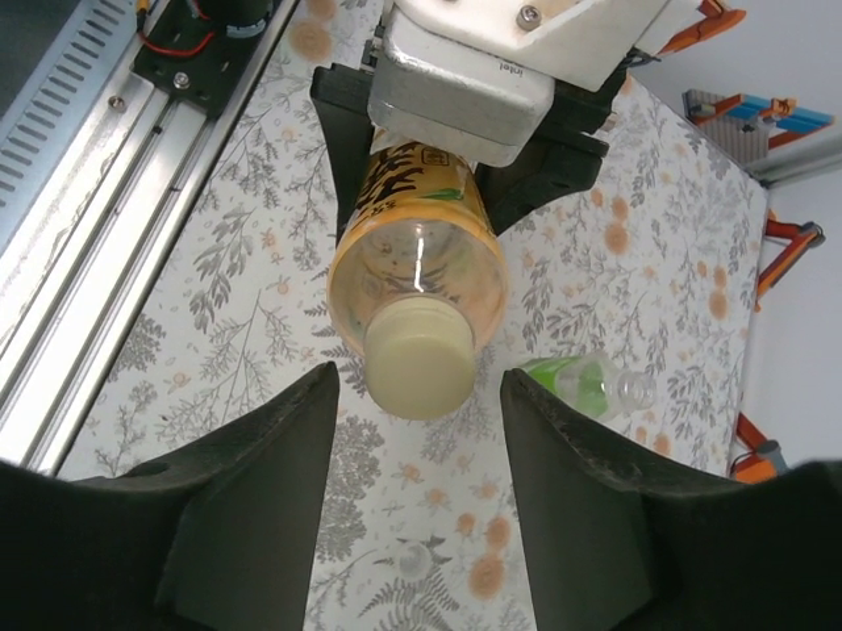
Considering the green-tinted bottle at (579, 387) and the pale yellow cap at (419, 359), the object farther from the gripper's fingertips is the green-tinted bottle.
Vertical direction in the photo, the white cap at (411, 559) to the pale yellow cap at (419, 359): up.
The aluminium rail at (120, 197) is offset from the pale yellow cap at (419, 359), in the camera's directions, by 228mm to the left, 101mm up and 239mm forward.
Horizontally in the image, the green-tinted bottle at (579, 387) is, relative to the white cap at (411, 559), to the right.
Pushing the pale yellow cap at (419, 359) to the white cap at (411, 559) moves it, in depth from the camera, farther
